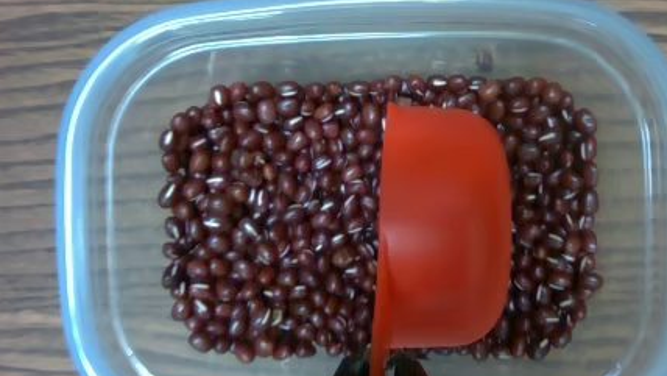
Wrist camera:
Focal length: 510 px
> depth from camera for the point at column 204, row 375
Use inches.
8.1in
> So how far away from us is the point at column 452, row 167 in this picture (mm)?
103mm
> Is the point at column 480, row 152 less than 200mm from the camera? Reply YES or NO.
YES
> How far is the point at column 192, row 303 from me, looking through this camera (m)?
0.163m
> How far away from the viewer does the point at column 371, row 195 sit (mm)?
154mm
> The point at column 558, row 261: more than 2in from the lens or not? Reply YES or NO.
YES
